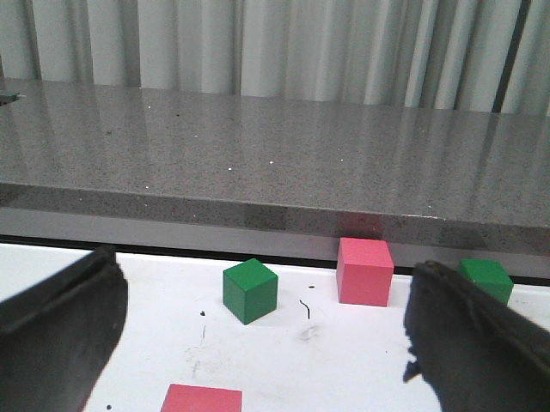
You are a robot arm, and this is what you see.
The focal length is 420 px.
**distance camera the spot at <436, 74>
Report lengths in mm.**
~1122 mm.

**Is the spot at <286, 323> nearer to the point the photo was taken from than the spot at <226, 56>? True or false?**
True.

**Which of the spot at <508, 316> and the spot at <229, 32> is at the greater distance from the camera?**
The spot at <229, 32>.

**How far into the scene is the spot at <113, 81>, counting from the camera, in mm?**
~1164 mm.

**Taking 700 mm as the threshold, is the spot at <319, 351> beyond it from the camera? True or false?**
False.

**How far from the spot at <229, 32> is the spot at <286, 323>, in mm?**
~844 mm.

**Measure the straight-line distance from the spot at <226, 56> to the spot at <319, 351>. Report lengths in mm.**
~871 mm.

